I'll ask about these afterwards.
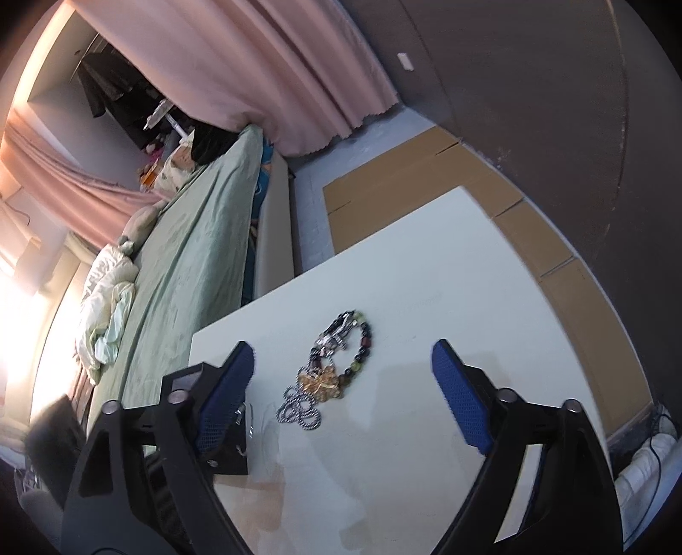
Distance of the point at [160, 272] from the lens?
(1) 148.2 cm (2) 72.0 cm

2

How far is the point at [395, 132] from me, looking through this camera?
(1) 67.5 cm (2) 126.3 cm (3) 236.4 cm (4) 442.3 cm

2

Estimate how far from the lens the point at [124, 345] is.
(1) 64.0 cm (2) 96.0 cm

1

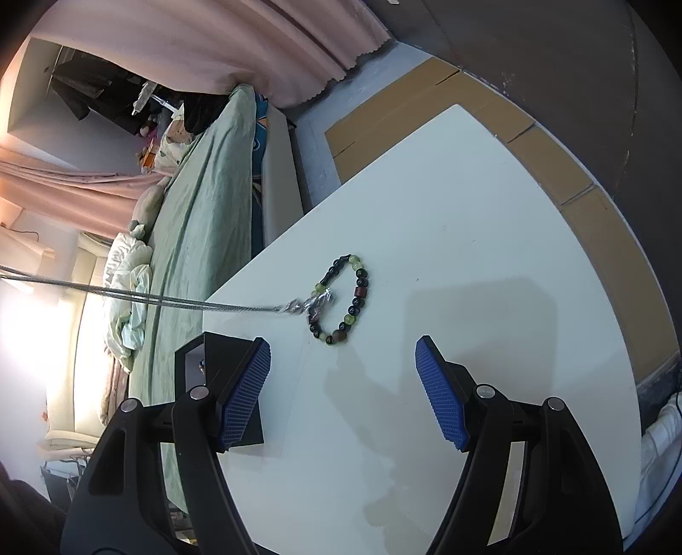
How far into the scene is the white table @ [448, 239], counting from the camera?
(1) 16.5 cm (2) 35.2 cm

1

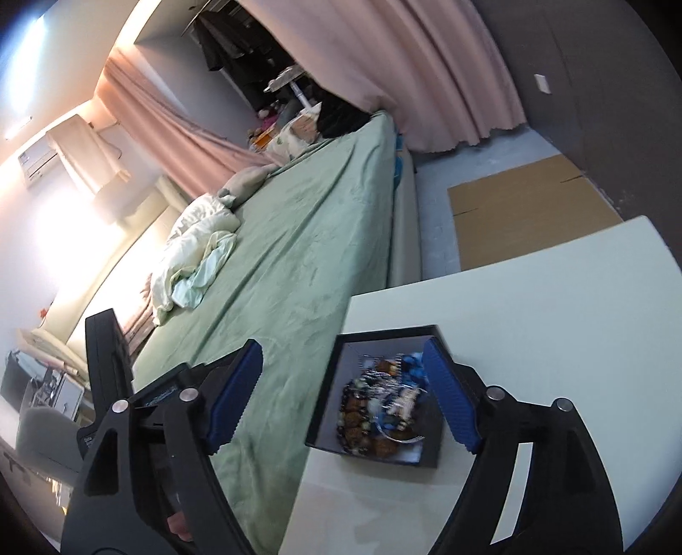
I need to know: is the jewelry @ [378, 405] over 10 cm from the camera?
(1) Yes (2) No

1

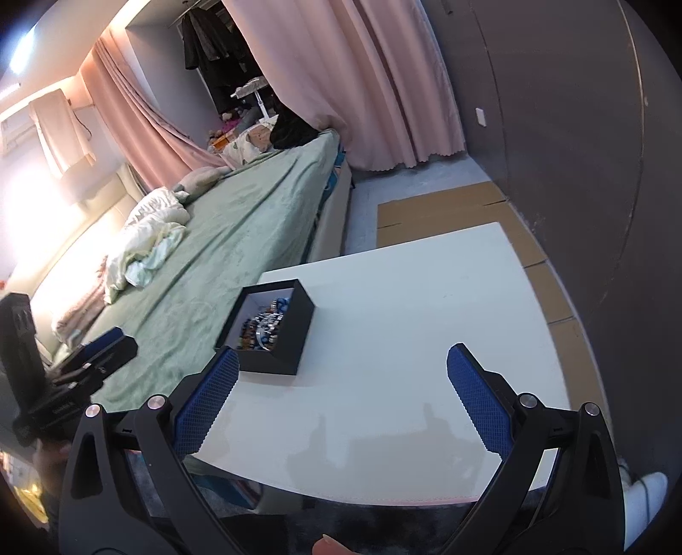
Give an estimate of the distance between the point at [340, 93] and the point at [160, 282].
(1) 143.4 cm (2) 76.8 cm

1

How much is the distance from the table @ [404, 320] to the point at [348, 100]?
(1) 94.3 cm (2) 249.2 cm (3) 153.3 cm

3

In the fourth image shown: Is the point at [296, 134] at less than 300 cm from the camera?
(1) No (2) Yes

2

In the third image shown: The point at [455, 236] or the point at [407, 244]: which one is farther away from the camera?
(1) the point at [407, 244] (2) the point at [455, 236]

2

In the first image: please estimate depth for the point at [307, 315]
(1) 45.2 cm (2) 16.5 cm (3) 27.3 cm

3

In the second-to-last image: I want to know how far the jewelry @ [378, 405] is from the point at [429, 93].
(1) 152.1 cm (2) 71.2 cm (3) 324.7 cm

1

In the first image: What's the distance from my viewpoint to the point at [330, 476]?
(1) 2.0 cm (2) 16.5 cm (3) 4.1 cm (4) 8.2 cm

2

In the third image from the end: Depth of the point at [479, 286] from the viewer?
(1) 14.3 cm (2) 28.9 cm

1

